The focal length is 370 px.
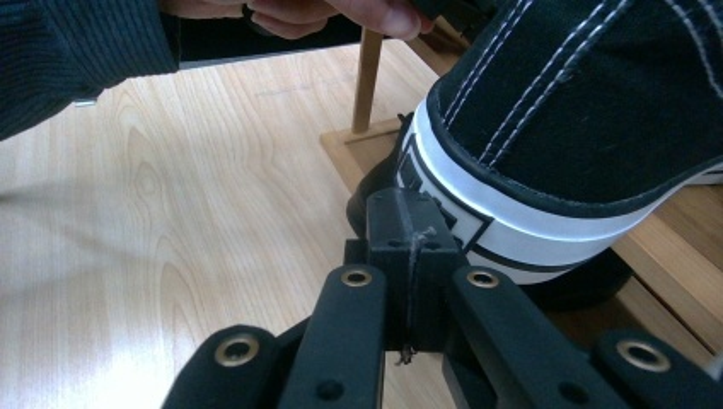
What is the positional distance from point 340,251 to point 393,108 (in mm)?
226

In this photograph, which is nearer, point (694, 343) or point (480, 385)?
point (480, 385)

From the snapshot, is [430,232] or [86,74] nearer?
[430,232]

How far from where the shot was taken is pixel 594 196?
4.59 inches

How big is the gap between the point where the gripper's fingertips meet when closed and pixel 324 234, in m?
0.238

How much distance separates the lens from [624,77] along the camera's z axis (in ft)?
0.328

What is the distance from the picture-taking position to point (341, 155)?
1.304ft

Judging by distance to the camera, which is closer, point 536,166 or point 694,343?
point 536,166

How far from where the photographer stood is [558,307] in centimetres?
30.8

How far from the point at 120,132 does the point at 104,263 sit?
0.535 feet

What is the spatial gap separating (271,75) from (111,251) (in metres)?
0.293

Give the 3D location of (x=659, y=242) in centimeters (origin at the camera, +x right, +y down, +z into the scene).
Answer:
(10.8, 1.4, 13.3)

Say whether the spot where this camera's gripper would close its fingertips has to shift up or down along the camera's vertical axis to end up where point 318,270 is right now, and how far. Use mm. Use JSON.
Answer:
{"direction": "down", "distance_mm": 51}

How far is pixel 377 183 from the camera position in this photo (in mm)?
295

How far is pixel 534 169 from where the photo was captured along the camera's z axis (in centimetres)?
11.8

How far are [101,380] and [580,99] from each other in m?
0.319

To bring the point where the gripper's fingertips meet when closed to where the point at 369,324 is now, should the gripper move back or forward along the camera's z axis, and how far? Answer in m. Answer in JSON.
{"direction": "back", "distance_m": 0.051}

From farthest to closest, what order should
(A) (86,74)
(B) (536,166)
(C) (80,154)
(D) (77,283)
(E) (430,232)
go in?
(C) (80,154) > (D) (77,283) > (A) (86,74) > (B) (536,166) > (E) (430,232)

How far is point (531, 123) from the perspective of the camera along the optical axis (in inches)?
4.45

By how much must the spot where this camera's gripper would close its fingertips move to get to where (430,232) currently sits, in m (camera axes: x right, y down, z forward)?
(0.008, 0.000, -0.025)

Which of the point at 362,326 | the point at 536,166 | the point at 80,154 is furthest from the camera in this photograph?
the point at 80,154

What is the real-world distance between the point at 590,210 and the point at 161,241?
32.2 cm

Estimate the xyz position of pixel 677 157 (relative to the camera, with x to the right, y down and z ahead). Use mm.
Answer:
(94, -14, 109)

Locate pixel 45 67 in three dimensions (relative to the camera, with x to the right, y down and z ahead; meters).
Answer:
(-0.156, -0.068, 0.182)

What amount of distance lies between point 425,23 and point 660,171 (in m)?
0.111

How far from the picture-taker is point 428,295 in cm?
8.2

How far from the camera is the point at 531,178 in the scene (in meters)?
0.119
